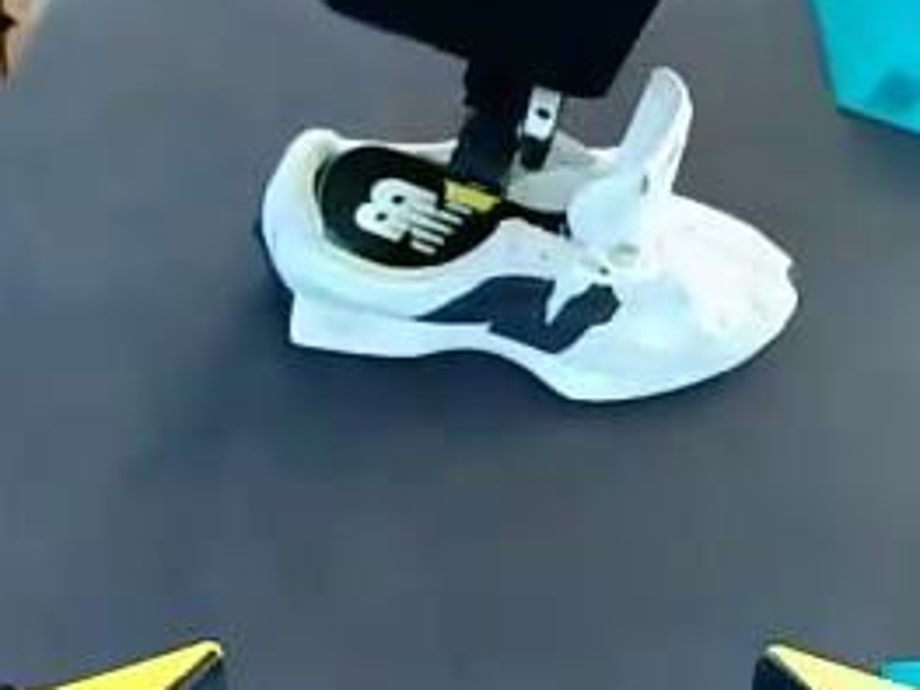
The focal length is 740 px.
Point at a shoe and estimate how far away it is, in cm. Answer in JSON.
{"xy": [627, 292], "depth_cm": 35.0}
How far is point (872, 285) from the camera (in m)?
0.457
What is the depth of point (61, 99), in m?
0.435
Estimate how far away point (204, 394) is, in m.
0.386
